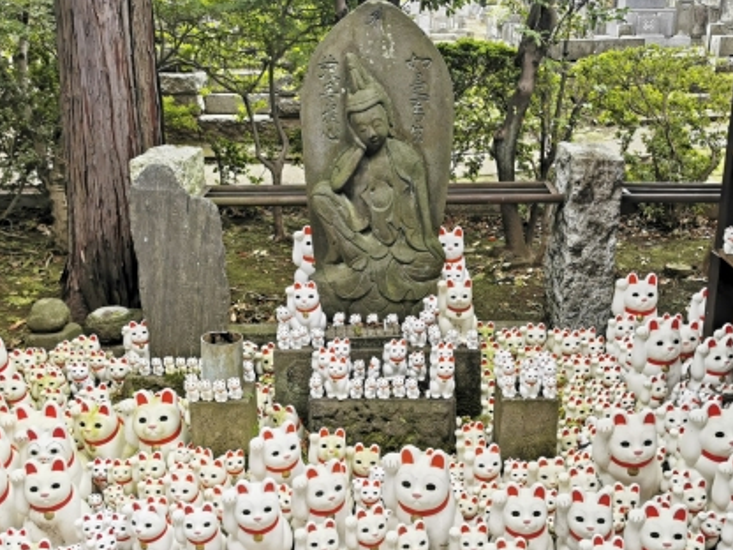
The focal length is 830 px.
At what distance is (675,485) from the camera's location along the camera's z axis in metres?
3.94

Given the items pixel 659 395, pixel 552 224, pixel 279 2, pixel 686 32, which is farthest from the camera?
pixel 686 32

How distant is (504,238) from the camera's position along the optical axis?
341 inches

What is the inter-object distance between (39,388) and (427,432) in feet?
8.33

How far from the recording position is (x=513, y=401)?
464 cm

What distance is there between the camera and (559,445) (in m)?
4.77

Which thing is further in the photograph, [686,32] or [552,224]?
[686,32]

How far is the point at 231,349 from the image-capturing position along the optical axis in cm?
493

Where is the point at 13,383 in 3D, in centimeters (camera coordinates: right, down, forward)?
(-218, 67, 526)

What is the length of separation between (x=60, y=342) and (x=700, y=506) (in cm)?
448

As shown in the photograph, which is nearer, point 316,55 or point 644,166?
point 316,55

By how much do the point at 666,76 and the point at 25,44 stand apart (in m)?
6.43

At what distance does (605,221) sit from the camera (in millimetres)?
6133

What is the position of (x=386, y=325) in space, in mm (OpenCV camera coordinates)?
(133, 323, 5314)

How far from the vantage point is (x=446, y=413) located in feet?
15.9

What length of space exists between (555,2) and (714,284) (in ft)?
11.8

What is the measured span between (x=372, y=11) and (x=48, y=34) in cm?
457

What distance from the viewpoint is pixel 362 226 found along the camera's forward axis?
5.28 meters

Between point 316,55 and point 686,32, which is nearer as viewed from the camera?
point 316,55

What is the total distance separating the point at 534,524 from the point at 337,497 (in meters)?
0.90

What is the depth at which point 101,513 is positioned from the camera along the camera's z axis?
12.6ft

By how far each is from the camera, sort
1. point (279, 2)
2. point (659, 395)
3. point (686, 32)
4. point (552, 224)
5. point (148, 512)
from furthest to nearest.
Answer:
1. point (686, 32)
2. point (279, 2)
3. point (552, 224)
4. point (659, 395)
5. point (148, 512)

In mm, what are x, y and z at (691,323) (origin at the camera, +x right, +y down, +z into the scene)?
(2137, 318, 5310)
